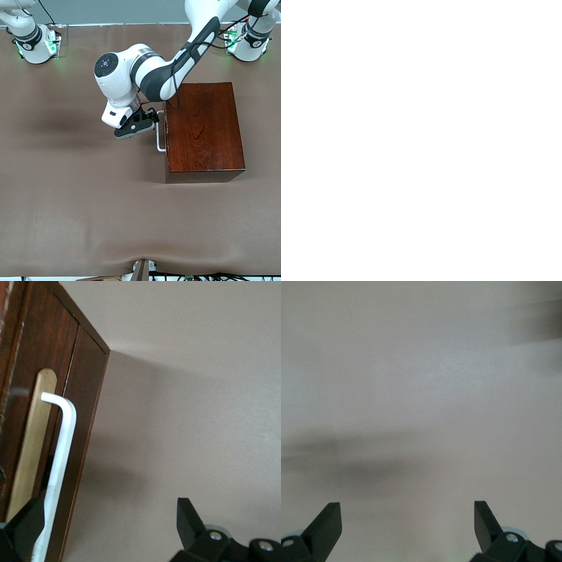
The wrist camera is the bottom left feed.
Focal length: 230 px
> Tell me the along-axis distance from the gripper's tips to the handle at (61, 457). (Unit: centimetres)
~2.6 centimetres
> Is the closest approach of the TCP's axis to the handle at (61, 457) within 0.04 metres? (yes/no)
no
